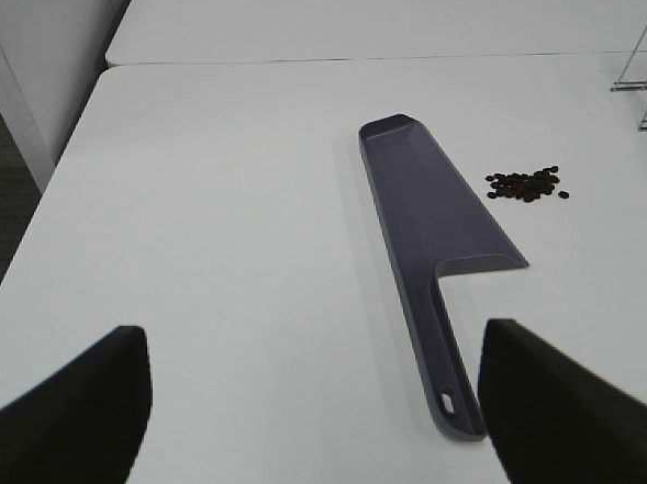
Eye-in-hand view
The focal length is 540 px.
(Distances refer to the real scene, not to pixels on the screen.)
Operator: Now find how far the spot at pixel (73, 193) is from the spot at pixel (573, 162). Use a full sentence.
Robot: The spot at pixel (573, 162) and the spot at pixel (73, 193) are 476 mm apart.
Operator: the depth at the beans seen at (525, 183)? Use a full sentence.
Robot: The distance between the lens and the beans seen at (525, 183) is 507 mm.
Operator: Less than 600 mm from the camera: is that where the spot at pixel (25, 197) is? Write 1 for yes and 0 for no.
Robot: 0
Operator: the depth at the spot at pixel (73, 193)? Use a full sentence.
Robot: Relative to the camera, the spot at pixel (73, 193) sits at a depth of 504 mm.
